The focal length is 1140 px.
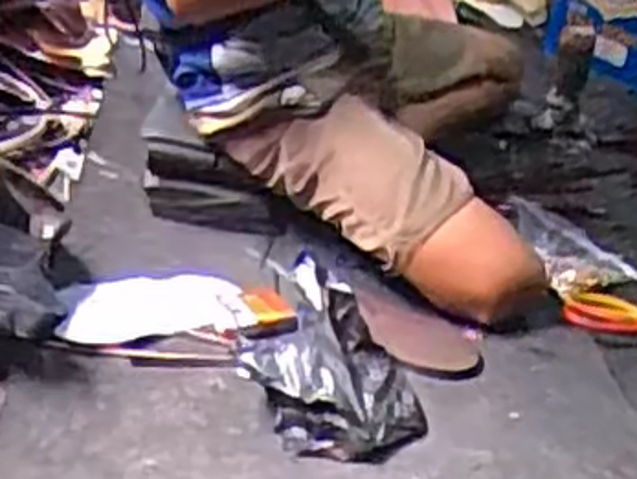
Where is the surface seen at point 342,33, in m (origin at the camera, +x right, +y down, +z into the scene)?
(0.029, -0.255, 1.424)

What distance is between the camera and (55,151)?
1.505m

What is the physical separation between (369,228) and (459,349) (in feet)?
0.565

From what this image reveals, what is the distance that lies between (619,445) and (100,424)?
1.536ft

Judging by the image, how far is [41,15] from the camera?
5.491ft

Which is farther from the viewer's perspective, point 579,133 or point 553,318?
point 579,133

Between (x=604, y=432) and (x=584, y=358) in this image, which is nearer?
(x=604, y=432)

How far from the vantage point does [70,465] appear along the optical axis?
0.956 meters

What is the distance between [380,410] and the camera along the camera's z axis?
1.051 metres

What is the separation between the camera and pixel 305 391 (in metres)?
1.059

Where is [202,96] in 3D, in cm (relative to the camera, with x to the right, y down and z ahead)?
(-14.0, -17.2, 137.9)

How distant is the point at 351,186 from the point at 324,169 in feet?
0.142

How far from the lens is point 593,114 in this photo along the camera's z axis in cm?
167.2

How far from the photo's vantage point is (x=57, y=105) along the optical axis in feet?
5.202

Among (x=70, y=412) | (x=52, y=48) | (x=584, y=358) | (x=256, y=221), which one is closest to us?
(x=70, y=412)

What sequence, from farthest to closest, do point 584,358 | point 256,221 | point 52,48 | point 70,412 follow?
point 52,48 > point 256,221 > point 584,358 > point 70,412

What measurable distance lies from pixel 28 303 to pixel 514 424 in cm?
47.3

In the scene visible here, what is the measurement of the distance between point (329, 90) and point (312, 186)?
0.117 meters

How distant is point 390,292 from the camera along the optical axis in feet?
4.318

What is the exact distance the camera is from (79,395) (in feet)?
3.441

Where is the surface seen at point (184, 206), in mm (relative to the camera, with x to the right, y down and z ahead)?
(-166, -41, 1409)

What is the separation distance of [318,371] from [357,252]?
27.8 cm

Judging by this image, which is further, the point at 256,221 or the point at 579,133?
the point at 579,133
